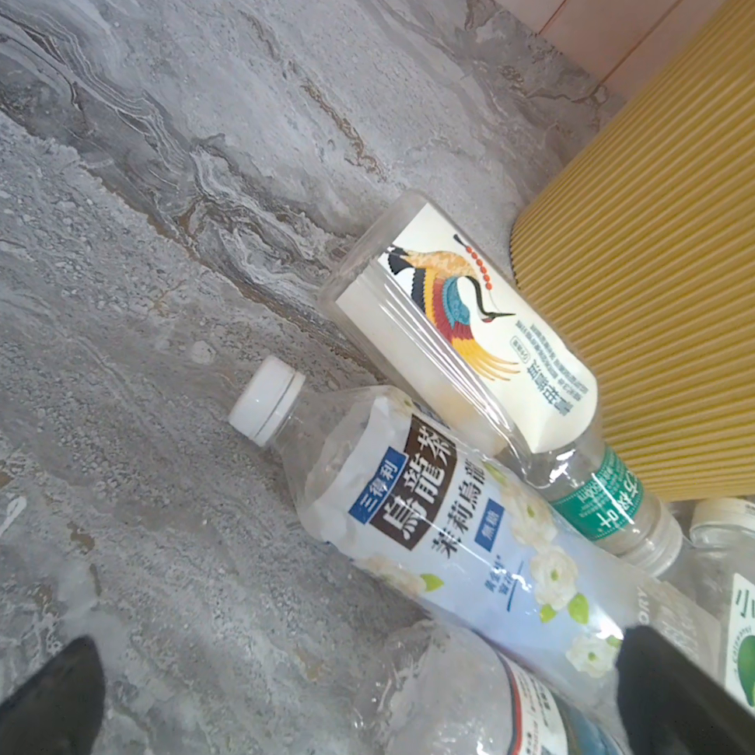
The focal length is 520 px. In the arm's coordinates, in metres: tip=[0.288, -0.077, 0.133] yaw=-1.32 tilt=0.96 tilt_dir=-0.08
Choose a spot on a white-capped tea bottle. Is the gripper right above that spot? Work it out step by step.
White-capped tea bottle: pixel (436, 527)
Spot straight below the gripper: (215, 639)
Offset right in the picture ≈ 0.060 m
Offset up in the picture ≈ 0.033 m
Picture right, in the arm's axes = (cos(yaw), sin(yaw)) = (cos(-1.32), sin(-1.32)) = (0.248, -0.969)
Picture up, in the arm's axes = (-sin(yaw), cos(yaw)) = (0.969, 0.248)
Move = offset right · picture right + offset up · picture up = 0.060 · (0.248, -0.969) + 0.033 · (0.969, 0.248) = (0.047, -0.050) m
New position = tip + move = (0.288, -0.077) + (0.047, -0.050) = (0.335, -0.127) m
Length of the move = √(0.047² + (-0.050)²) = 0.069 m
Lined up (within 0.02 m)? 0.069 ≥ 0.02, so no
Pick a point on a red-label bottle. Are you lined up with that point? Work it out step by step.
Red-label bottle: pixel (510, 729)
Spot straight below the gripper: (215, 639)
Offset right in the picture ≈ 0.079 m
Offset up in the picture ≈ -0.023 m
Picture right, in the arm's axes = (cos(yaw), sin(yaw)) = (cos(-1.32), sin(-1.32)) = (0.248, -0.969)
Picture up, in the arm's axes = (-sin(yaw), cos(yaw)) = (0.969, 0.248)
Move = offset right · picture right + offset up · picture up = 0.079 · (0.248, -0.969) + (-0.023) · (0.969, 0.248) = (-0.003, -0.082) m
New position = tip + move = (0.288, -0.077) + (-0.003, -0.082) = (0.285, -0.159) m
Length of the move = √((-0.003)² + (-0.082)²) = 0.082 m
Lined up (within 0.02 m)? 0.082 ≥ 0.02, so no
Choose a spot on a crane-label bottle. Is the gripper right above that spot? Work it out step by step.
Crane-label bottle: pixel (470, 333)
Spot straight below the gripper: (215, 639)
Offset right in the picture ≈ 0.081 m
Offset up in the picture ≈ 0.108 m
Picture right, in the arm's axes = (cos(yaw), sin(yaw)) = (cos(-1.32), sin(-1.32)) = (0.248, -0.969)
Picture up, in the arm's axes = (-sin(yaw), cos(yaw)) = (0.969, 0.248)
Move = offset right · picture right + offset up · picture up = 0.081 · (0.248, -0.969) + 0.108 · (0.969, 0.248) = (0.125, -0.052) m
New position = tip + move = (0.288, -0.077) + (0.125, -0.052) = (0.413, -0.129) m
Length of the move = √(0.125² + (-0.052)²) = 0.135 m
Lined up (within 0.02 m)? 0.135 ≥ 0.02, so no
